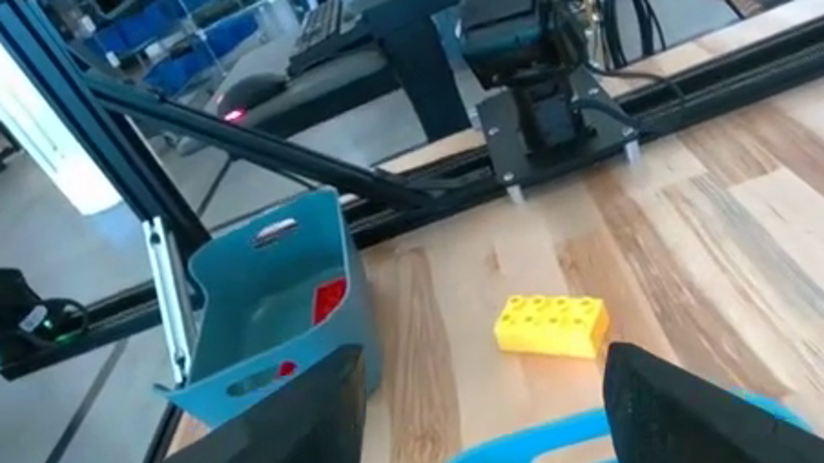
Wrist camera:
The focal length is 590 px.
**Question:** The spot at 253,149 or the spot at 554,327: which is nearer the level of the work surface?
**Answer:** the spot at 554,327

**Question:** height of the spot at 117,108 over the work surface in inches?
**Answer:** 8 in

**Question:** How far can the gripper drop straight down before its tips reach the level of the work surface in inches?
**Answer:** 8 in

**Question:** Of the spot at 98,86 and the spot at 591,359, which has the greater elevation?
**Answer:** the spot at 98,86

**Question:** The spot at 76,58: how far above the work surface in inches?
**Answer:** 10 in

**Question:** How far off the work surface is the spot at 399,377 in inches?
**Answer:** 0 in

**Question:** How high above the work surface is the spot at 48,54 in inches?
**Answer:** 10 in

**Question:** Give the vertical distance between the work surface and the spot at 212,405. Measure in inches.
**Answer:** 2 in

